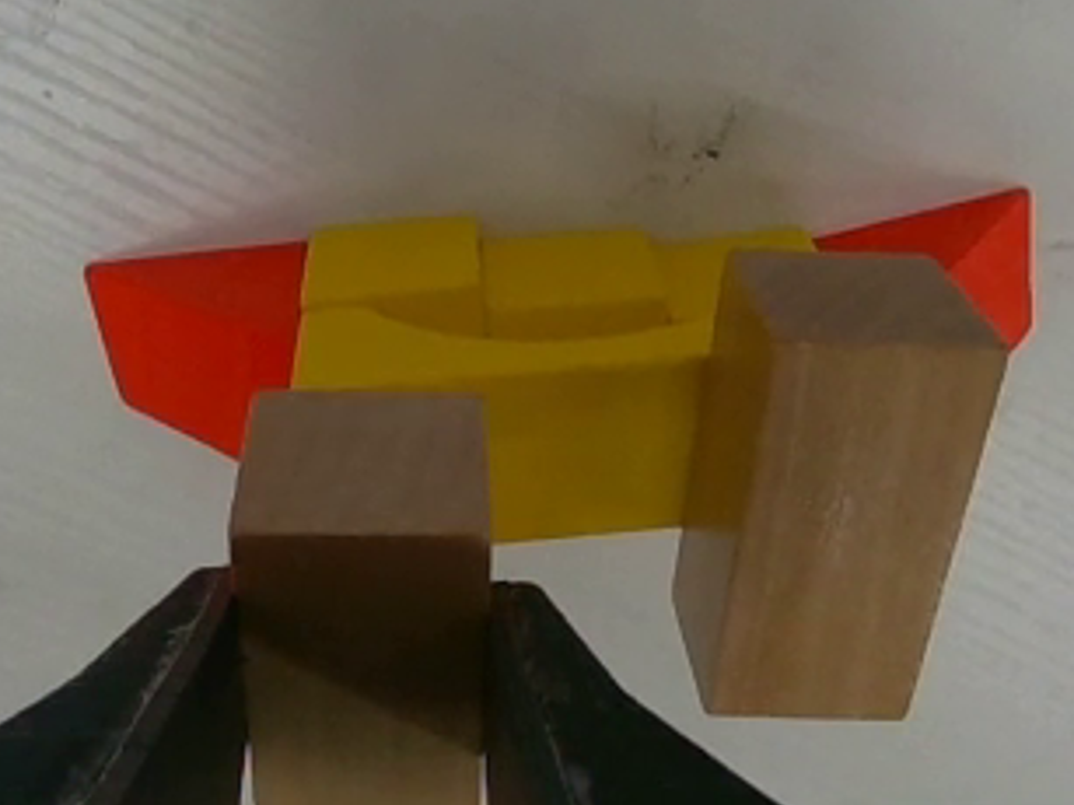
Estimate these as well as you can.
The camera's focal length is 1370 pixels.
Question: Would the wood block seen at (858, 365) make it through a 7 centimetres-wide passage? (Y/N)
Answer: Y

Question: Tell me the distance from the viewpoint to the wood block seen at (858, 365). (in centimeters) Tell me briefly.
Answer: It's about 13.5 centimetres away.

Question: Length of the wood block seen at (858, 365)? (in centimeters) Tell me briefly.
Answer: Somewhere around 5.3 centimetres.

